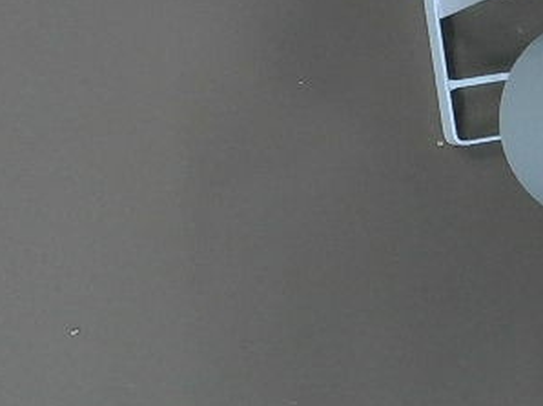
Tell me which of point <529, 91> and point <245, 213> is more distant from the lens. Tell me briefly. point <245, 213>
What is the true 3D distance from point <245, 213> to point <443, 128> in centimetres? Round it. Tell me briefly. approx 10 centimetres
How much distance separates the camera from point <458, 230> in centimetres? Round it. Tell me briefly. 39 centimetres from the camera.
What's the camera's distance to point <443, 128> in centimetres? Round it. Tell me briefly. Around 38 centimetres.
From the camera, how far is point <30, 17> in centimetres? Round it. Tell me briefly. 36 centimetres, roughly.
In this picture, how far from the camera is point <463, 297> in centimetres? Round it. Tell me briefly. I'd estimate 39 centimetres.
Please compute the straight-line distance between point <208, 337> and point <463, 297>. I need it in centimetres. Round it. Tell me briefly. That's roughly 12 centimetres.
